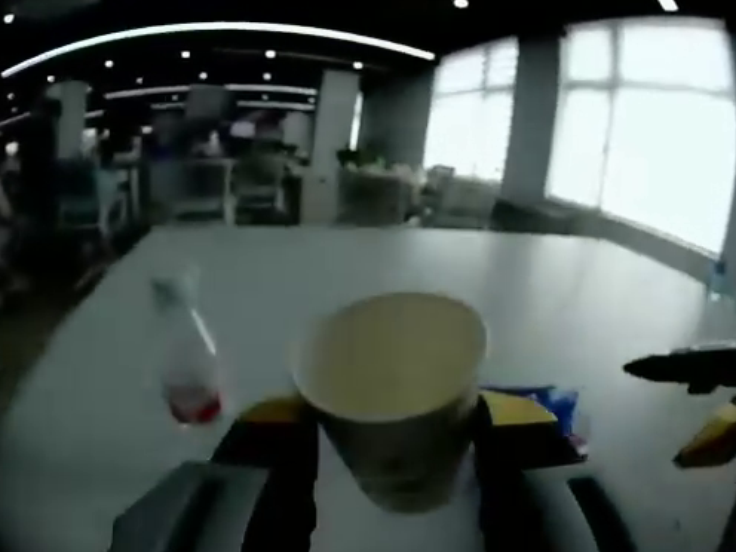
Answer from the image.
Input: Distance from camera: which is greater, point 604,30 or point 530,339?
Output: point 604,30
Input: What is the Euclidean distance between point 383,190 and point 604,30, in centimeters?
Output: 247 centimetres
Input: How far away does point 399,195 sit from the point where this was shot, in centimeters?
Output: 191 centimetres
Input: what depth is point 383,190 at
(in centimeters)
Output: 190 centimetres
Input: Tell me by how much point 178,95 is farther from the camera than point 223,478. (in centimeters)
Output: 392 centimetres
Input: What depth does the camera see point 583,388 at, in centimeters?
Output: 35 centimetres
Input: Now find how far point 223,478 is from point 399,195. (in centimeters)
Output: 195 centimetres
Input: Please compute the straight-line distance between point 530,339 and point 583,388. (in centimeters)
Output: 14 centimetres
